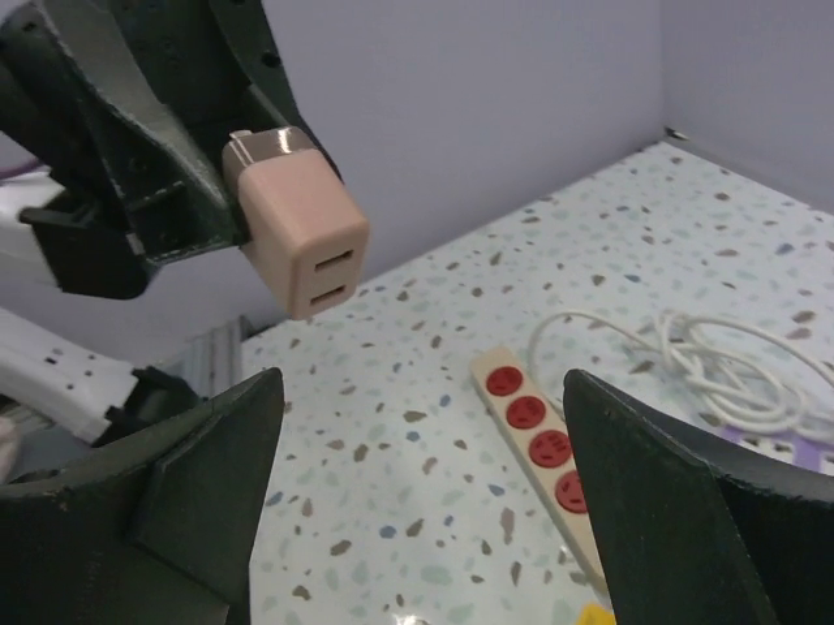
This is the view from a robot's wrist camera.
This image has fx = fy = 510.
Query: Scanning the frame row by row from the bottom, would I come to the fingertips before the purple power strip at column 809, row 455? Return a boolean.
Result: false
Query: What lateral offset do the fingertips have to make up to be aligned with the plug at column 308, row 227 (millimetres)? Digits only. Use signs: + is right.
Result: -30
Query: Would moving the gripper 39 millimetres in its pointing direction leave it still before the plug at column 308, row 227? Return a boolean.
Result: false
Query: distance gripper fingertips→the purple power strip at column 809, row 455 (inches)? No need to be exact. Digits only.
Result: 14
